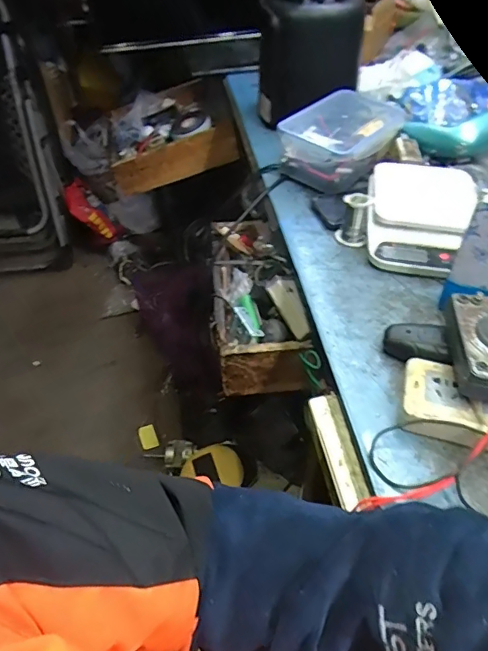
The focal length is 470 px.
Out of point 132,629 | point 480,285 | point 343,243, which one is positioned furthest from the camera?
point 343,243

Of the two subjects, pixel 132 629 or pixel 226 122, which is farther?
pixel 226 122

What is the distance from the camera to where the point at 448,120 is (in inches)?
31.15

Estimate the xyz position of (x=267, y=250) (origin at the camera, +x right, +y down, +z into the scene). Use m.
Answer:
(0.039, -0.121, 0.757)

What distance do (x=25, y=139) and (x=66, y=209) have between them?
27.9 cm

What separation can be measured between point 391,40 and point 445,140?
1.659 ft

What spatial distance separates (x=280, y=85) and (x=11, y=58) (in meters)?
0.941

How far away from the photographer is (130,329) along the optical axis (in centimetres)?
167.7

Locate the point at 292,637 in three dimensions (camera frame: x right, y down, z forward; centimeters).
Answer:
(2.7, 17.5, 26.2)

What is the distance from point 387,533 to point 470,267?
0.336 m

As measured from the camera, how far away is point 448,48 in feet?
3.183

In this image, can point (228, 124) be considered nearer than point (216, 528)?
No

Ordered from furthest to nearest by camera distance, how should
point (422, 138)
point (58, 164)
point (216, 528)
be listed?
1. point (58, 164)
2. point (422, 138)
3. point (216, 528)

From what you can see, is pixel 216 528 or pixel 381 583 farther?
pixel 216 528

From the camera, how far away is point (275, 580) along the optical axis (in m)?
0.271

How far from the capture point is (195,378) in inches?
49.48

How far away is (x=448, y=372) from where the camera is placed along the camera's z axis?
0.444 meters

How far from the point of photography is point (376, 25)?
3.570 ft

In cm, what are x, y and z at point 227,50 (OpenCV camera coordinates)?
(-4.2, -70.2, 119.6)

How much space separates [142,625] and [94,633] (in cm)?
2.8

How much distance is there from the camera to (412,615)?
232mm

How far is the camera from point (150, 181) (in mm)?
1226

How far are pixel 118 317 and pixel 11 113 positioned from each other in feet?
2.440
